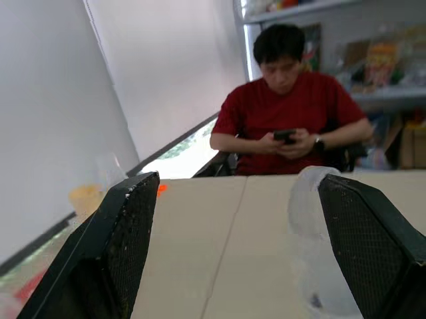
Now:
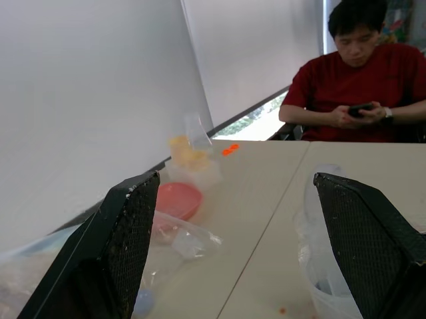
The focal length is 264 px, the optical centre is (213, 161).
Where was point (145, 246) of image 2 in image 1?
on the gripper
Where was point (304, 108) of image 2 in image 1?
[235, 136]
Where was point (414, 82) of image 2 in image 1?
[334, 108]
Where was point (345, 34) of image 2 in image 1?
[270, 63]
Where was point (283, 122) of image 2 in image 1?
[216, 150]
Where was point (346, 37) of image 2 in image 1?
[271, 65]
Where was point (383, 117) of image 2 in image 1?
[314, 142]
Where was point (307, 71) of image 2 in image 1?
[235, 98]
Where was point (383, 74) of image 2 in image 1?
[307, 101]
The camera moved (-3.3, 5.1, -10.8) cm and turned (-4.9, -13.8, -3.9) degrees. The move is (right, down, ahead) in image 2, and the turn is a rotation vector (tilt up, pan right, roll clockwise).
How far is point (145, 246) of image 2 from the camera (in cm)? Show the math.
Match in image 1: it moves with the camera, so can't triangulate
Depth by eye ≈ 8.4 cm
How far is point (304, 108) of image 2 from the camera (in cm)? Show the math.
Match in image 1: (235, 136)
Lens distortion: small
Without the rotation = (235, 136) rotated by (4.9, 13.8, 3.9) degrees = (305, 115)
Disparity in y = 115 − 108 = 7 px, too small to triangulate
Depth by eye ≈ 113.4 cm
